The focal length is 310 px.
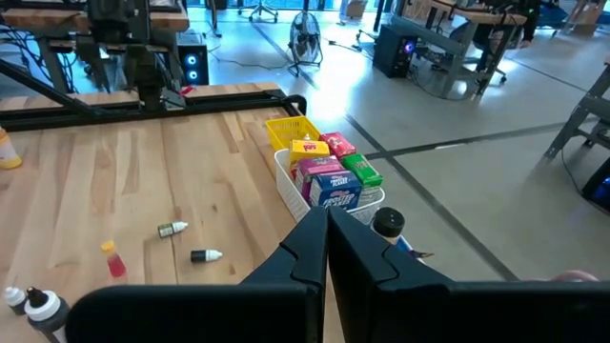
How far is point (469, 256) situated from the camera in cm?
164.6

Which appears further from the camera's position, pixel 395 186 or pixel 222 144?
pixel 395 186

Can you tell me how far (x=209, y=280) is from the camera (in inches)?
18.60

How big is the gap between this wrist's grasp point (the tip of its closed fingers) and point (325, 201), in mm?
387

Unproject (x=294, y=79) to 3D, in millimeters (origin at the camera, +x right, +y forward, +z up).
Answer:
(-86, 3219, 932)

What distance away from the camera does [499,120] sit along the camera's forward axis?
2.973m

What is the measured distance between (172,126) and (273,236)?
436 mm

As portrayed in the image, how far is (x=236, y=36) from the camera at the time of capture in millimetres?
4091

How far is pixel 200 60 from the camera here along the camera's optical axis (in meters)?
2.381

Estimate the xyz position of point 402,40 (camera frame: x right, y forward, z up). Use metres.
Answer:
(1.053, 3.272, 1.366)

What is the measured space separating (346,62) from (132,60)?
11.594 ft

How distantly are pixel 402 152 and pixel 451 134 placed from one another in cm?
62.8

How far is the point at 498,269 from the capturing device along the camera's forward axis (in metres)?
1.601

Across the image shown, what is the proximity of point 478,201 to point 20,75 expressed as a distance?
2.247 meters

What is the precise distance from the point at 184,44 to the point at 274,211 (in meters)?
2.127

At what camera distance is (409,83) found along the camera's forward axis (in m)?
3.476

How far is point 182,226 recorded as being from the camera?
1.753ft

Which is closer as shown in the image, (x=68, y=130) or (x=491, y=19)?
(x=68, y=130)

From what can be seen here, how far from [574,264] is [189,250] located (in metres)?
2.080

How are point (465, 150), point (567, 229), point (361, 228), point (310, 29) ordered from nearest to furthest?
point (361, 228), point (567, 229), point (465, 150), point (310, 29)

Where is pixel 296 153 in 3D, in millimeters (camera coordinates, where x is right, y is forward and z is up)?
(-11, 546, 27)

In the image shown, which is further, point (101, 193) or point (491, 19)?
point (491, 19)

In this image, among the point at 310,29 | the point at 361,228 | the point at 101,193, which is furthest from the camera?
the point at 310,29

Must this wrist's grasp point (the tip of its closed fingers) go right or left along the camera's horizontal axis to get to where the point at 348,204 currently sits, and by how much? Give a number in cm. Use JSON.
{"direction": "right", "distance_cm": 6.3}

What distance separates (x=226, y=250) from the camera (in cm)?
52.0

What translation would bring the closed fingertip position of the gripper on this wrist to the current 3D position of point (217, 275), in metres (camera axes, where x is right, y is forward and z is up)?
(-0.144, 0.372, -0.147)

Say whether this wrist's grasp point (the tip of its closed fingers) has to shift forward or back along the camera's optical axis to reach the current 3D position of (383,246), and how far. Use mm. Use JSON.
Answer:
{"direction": "back", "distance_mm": 35}
